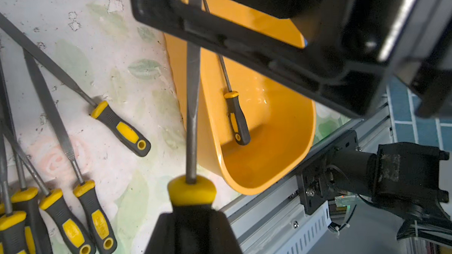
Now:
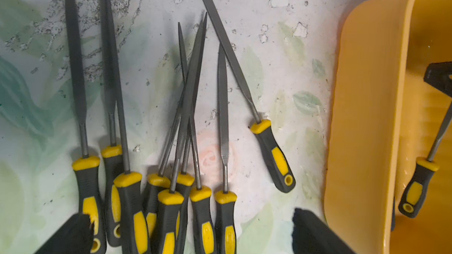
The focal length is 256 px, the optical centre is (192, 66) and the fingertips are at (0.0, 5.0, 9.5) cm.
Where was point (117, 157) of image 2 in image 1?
out of view
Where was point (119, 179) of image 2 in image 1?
out of view
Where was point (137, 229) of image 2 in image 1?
out of view
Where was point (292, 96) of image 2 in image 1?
[128, 69]
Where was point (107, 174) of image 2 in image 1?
out of view
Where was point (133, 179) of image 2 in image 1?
out of view
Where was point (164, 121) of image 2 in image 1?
out of view
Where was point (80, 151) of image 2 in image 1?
out of view
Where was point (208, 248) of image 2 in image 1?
[78, 241]
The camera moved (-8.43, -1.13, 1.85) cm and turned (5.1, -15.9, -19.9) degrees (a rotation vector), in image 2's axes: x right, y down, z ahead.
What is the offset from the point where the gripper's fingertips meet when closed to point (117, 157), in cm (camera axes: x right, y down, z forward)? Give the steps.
In image 1: out of view, so can't triangulate
Estimated depth ≈ 17.0 cm
Right of the camera ≈ -5.0 cm
Down from the camera ≈ 5.6 cm
From the fingertips = (right, down, depth) - fingertips = (-5.0, 5.6, 17.0) - (0.0, 5.0, 9.5) = (-5.0, 0.6, 7.5) cm
Would the fingertips close on that exact spot? no
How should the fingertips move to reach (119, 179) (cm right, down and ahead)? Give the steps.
In image 1: out of view, so can't triangulate
Estimated depth ≈ 16.2 cm
Right of the camera ≈ -4.6 cm
Down from the camera ≈ 6.7 cm
From the fingertips = (right, down, depth) - fingertips = (-4.6, 6.7, 16.2) - (0.0, 5.0, 9.5) = (-4.6, 1.7, 6.7) cm
Would the fingertips close on that exact spot? no
